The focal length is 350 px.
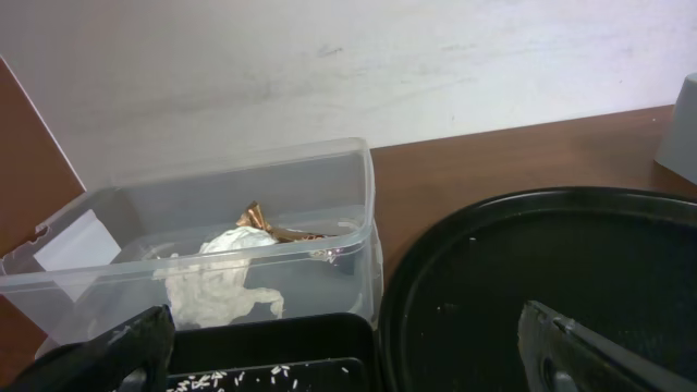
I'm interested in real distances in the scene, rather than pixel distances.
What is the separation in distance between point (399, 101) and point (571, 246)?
1.141ft

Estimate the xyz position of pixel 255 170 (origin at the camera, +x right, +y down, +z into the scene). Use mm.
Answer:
(-108, -31, 407)

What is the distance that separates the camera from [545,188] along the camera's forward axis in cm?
39.2

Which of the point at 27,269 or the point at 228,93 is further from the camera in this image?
the point at 228,93

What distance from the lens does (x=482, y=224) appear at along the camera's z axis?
0.385 meters

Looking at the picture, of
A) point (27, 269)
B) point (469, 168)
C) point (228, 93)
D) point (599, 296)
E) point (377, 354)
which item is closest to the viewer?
point (377, 354)

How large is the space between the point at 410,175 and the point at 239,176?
240mm

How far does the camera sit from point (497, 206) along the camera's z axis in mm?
391

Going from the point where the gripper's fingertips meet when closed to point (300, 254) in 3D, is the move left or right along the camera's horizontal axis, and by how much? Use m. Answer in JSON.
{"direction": "left", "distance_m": 0.032}

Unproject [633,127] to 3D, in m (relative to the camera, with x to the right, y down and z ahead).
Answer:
(0.429, -0.105, 0.528)

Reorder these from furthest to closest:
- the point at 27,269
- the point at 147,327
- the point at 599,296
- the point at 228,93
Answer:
the point at 228,93, the point at 27,269, the point at 599,296, the point at 147,327

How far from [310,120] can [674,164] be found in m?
0.498

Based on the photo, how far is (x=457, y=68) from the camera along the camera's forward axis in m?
0.556

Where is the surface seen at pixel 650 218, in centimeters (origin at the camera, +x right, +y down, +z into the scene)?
(29.9, 2.1, 34.8)

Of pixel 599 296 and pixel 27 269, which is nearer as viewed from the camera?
pixel 599 296

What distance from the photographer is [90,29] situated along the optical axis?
539mm

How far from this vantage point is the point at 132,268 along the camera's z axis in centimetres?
25.2

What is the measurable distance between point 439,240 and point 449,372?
0.141m

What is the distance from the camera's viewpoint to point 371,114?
596 millimetres

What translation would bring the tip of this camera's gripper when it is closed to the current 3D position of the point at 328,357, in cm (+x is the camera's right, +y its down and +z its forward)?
(-1.6, 9.2, 18.1)

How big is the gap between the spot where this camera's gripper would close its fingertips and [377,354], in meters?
0.185

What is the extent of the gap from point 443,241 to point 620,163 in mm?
280

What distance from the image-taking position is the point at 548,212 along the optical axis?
0.383 meters

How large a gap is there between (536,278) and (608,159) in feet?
0.873

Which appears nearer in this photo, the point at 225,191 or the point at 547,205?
the point at 547,205

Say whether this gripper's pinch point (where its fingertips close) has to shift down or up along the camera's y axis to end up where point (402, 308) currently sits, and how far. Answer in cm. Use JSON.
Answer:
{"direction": "down", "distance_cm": 6.2}

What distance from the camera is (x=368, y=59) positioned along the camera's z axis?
552 mm
